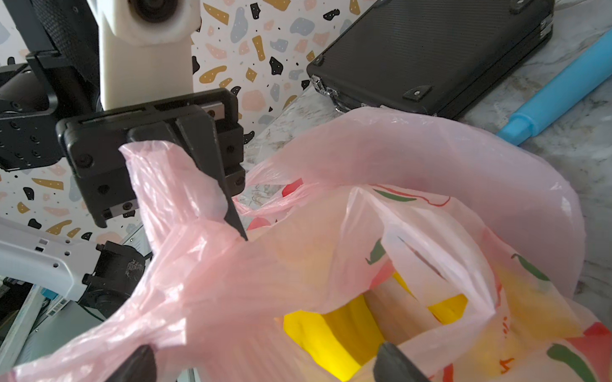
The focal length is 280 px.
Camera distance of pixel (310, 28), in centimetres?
67.8 cm
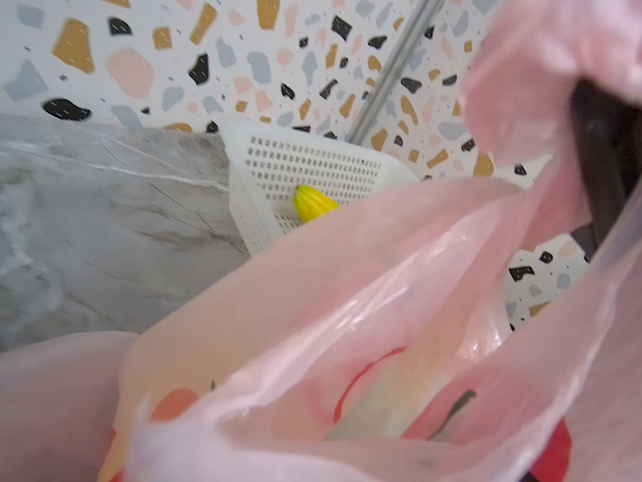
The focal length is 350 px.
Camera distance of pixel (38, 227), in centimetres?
33.9 cm
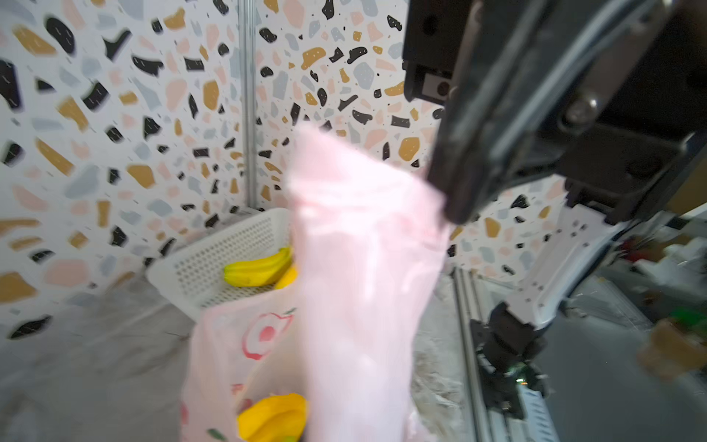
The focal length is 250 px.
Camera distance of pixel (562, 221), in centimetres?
36.2 cm
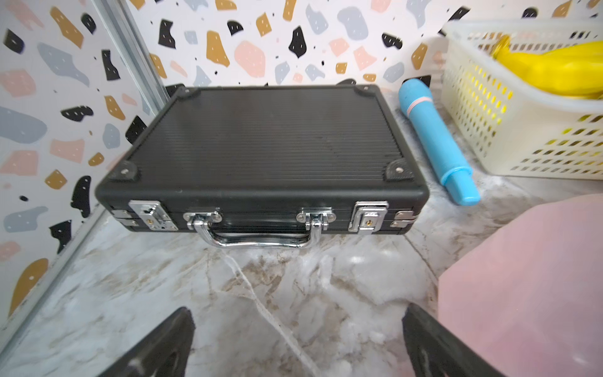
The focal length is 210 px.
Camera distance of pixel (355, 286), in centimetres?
18.4 cm
